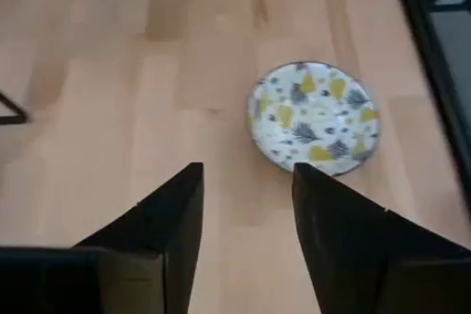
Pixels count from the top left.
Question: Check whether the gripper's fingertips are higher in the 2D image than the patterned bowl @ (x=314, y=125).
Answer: no

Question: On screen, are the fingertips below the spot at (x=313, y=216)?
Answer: no

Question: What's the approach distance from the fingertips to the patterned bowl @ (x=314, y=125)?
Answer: roughly 258 mm

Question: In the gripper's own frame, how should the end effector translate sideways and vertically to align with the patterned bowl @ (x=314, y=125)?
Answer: right by 101 mm and down by 81 mm

